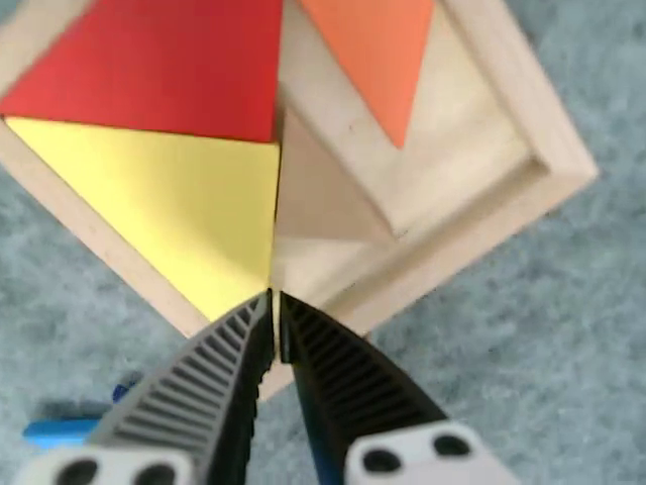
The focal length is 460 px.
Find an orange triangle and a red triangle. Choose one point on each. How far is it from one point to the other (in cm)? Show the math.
Orange triangle: pixel (379, 50), depth ~ 10.0 cm
Red triangle: pixel (163, 61), depth ~ 10.2 cm
Difference in the image plane ~ 4.8 cm
Depth difference = 10.2 - 10.0 = 0.2 cm
Distance = sqrt(difference in the image plane**2 + depth difference**2) = sqrt(4.8**2 + 0.2**2) = 4.8 cm
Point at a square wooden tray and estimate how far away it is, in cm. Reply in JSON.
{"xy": [525, 131], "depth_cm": 11.1}
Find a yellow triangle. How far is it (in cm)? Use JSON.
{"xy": [182, 201], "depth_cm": 11.7}
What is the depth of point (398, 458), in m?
0.069
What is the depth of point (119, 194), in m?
0.116
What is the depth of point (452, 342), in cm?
14.6
